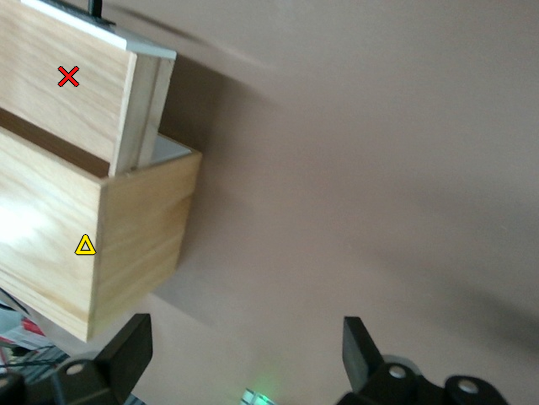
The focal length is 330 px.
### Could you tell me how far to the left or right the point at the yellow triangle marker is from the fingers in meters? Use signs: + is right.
-0.212

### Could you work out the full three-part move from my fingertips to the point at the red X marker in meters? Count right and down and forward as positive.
[-0.238, -0.188, 0.259]

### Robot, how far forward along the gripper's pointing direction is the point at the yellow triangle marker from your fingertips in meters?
0.229

